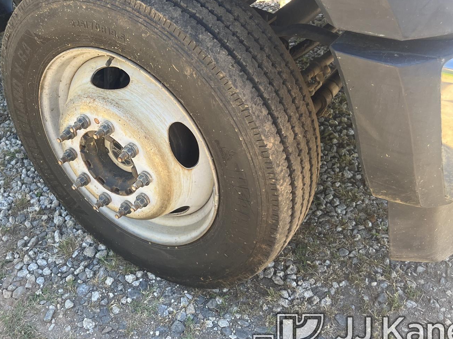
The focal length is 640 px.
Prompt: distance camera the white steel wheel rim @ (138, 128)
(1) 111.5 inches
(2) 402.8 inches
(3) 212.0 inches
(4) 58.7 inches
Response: (4) 58.7 inches

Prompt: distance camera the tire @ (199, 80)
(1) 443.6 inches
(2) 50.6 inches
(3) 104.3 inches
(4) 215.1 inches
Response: (2) 50.6 inches

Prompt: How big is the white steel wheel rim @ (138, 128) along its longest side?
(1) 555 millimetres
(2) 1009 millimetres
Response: (1) 555 millimetres

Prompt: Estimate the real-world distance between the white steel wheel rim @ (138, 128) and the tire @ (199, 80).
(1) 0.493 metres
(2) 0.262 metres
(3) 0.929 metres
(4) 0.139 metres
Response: (2) 0.262 metres

